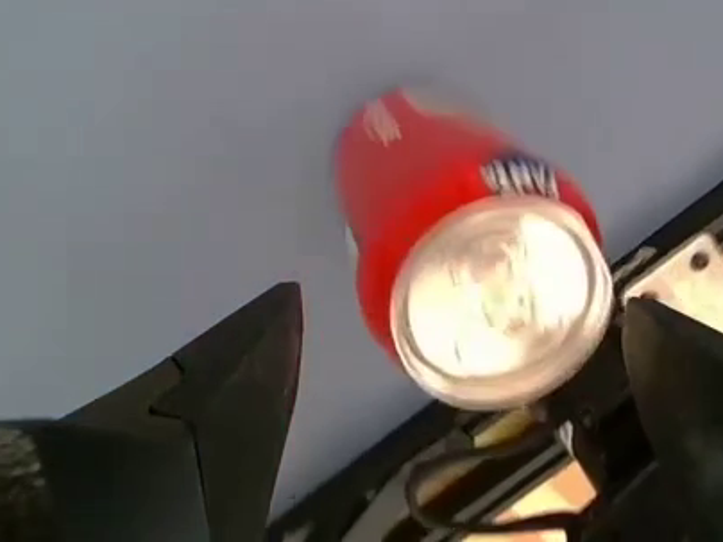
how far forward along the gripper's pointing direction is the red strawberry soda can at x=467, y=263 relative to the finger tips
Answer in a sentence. Only counting the approach direction, the red strawberry soda can at x=467, y=263 is forward of the fingertip plane by 1.2 cm.
